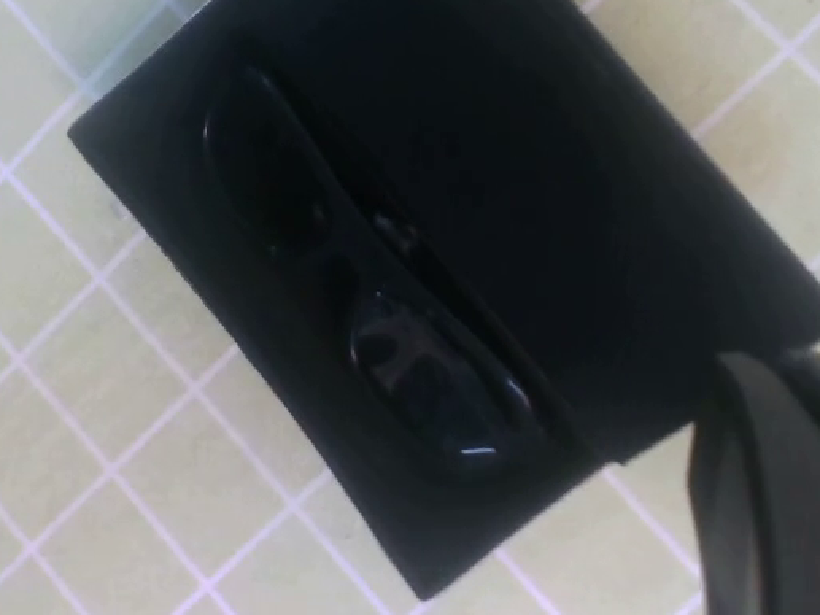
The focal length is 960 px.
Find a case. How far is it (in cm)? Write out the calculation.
Position in the image: (585, 204)
Edge pixels: (240, 346), (619, 58)
Apparent size = √((619 − 240)² + (346 − 58)²) = 476 px
Actual size ≈ 12.5 cm
Depth = focal length × actual size / apparent size = 960 × 12.5 / 476 = 25.2 cm
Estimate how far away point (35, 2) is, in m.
0.32
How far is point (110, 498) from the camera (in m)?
0.31
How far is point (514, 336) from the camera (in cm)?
24.3
